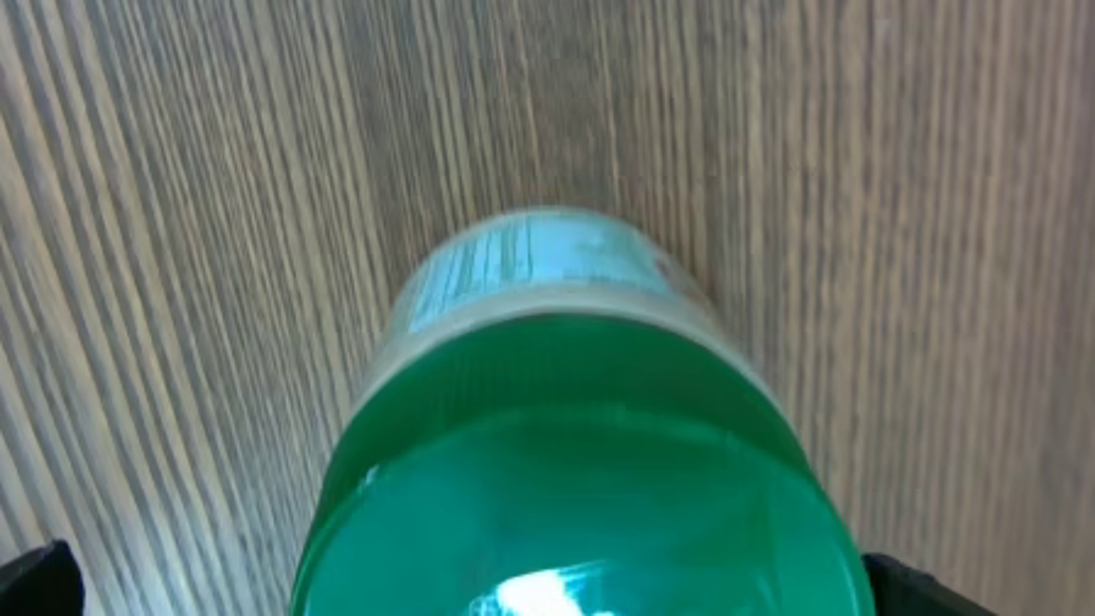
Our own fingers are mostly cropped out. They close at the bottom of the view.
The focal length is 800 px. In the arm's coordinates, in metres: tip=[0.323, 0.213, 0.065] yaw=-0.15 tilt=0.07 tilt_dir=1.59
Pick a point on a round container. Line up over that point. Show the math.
Round container: at (580, 580)
Going straight down, the gripper lands at: (460, 591)
Error right in the picture ≈ 0.013 m
Error up in the picture ≈ 0.010 m
Picture right, in the arm's axes = (cos(yaw), sin(yaw)) = (cos(-0.15), sin(-0.15)) = (0.989, -0.149)
Picture up, in the arm's axes = (-sin(yaw), cos(yaw)) = (0.149, 0.989)
Move = error right · picture right + error up · picture up = 0.013 · (0.989, -0.149) + 0.010 · (0.149, 0.989) = (0.014, 0.008) m
Target = tip + move = (0.323, 0.213) + (0.014, 0.008) = (0.337, 0.221) m
Length of the move = √(0.014² + 0.008²) = 0.016 m
Lined up before the move (within 0.02 m)? 0.016 < 0.02, so yes
